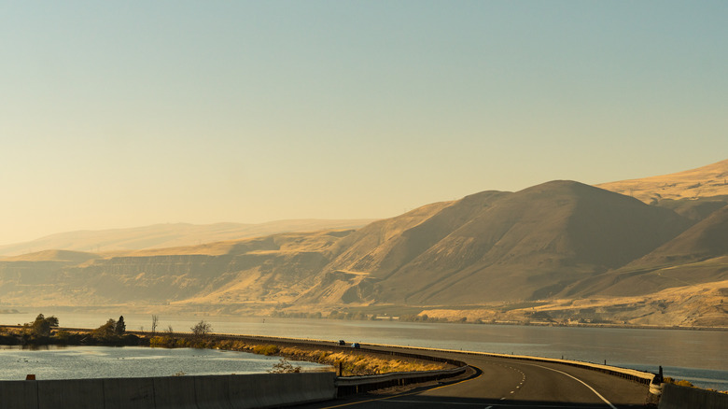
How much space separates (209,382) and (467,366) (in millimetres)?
49891

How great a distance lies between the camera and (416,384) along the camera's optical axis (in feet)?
147

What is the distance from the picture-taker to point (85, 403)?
17812 mm

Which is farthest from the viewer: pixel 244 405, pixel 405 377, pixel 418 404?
pixel 405 377

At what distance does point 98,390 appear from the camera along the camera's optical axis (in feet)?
60.0

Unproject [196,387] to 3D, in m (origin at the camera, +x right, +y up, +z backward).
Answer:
(-4.80, -5.23, -22.02)

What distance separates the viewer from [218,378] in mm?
23734

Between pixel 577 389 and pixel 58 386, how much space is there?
29.7 metres

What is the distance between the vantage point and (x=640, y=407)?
100 ft

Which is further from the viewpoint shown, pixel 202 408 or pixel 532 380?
pixel 532 380

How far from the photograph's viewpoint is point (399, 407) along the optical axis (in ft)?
90.7

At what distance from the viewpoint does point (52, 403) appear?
16938 mm

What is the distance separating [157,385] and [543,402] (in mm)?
17160

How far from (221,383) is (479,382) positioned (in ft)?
84.2

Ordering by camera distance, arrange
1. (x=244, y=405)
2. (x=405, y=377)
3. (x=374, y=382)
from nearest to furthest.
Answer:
(x=244, y=405), (x=374, y=382), (x=405, y=377)

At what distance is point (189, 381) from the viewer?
21.7 metres

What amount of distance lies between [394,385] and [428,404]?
13388 millimetres

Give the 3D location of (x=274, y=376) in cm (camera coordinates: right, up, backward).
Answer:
(-313, -605, -2698)

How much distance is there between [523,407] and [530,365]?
49.9 metres

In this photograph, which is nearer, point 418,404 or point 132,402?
point 132,402

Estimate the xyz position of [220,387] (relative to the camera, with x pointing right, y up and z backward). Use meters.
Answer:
(-4.38, -5.57, -23.47)

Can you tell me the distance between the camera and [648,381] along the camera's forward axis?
164 ft

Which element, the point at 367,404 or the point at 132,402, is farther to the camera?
the point at 367,404
